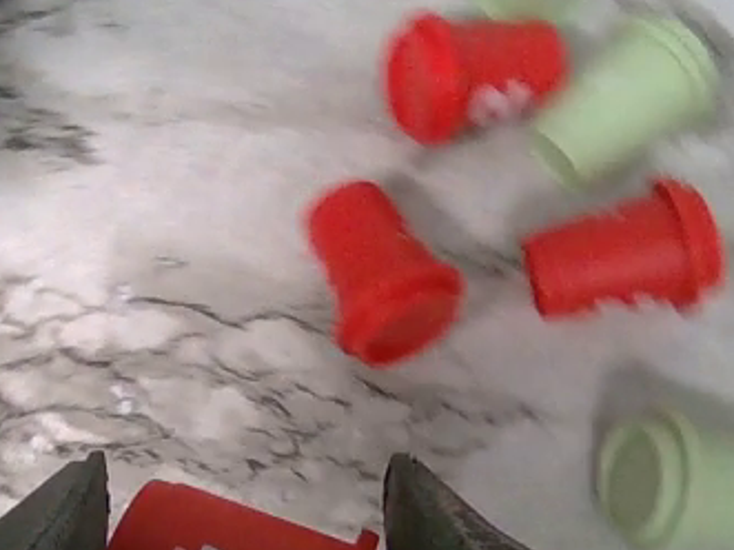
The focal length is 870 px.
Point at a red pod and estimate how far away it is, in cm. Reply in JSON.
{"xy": [657, 247], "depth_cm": 21.8}
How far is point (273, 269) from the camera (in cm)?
25.6
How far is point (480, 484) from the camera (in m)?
0.237
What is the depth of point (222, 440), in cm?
24.5
